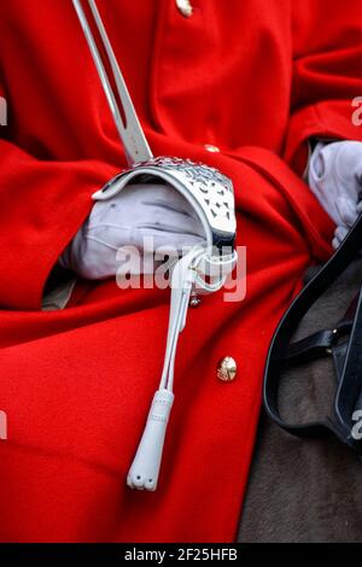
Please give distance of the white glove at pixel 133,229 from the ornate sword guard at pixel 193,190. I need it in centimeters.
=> That's roughly 8.1cm.
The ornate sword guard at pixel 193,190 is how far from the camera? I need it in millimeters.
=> Maybe 891mm.
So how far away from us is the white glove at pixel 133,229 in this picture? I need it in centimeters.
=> Somewhere near 94.2cm.
